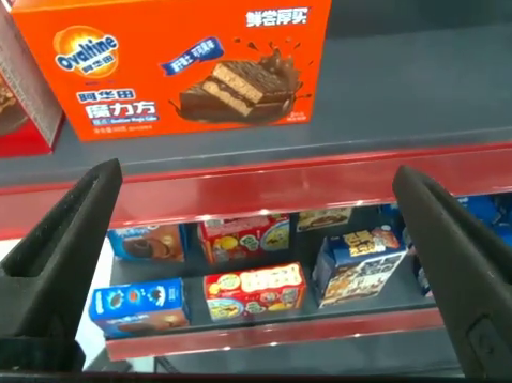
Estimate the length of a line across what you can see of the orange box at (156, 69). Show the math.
Physical size ≈ 17.1 cm
Opposite edges: (41, 69), (318, 69)
Size in pixels = 318 - 41 = 277 px
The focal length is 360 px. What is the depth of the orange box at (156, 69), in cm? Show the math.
Distance = focal length × physical size / size in pixels = 360 × 17.1 / 277 = 22.2 cm
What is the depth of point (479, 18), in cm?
35.5
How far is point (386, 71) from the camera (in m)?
0.30
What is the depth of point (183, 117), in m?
0.25
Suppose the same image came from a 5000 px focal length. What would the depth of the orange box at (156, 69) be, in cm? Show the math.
Distance = focal length × physical size / size in pixels = 5000 × 17.1 / 277 = 308.7 cm
